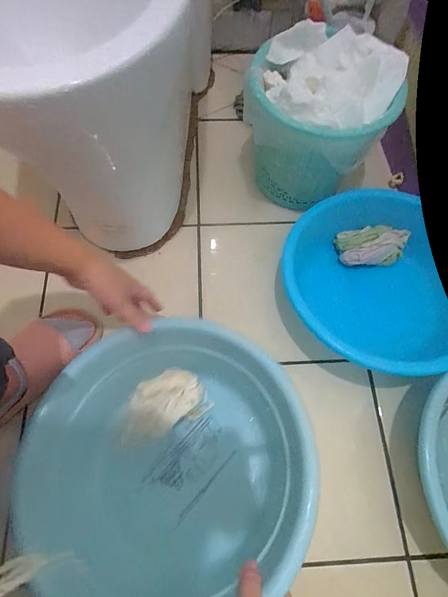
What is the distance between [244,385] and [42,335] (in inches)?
14.71

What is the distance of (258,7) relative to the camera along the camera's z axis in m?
0.811

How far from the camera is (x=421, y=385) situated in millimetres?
673

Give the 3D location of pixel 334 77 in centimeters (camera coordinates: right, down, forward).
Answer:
(16.9, -34.0, 52.4)

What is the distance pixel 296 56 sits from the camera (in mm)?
608

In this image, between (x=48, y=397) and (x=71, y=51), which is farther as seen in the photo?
(x=71, y=51)

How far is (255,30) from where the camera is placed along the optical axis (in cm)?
87.1

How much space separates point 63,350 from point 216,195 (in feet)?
1.661

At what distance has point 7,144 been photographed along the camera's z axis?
1.400 feet

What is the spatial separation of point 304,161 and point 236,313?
37.6 centimetres

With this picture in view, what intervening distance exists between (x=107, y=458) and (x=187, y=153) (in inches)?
26.51

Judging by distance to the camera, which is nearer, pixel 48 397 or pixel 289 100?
pixel 48 397

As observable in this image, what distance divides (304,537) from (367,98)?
0.641 metres

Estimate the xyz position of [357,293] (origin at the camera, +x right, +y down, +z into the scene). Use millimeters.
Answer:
(272, -10, 697)

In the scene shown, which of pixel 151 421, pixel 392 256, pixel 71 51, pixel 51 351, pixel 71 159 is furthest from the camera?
pixel 71 51

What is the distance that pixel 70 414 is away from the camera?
1.661 ft

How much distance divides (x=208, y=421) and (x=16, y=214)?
405 millimetres

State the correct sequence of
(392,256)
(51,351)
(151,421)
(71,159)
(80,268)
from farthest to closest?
(392,256) > (51,351) > (151,421) > (71,159) > (80,268)

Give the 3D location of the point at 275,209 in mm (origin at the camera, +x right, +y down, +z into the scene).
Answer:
(114, -198, 753)

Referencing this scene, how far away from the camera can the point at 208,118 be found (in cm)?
87.0

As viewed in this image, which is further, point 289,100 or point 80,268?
point 289,100

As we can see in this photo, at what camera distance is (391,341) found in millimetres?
693

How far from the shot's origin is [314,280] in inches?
25.61
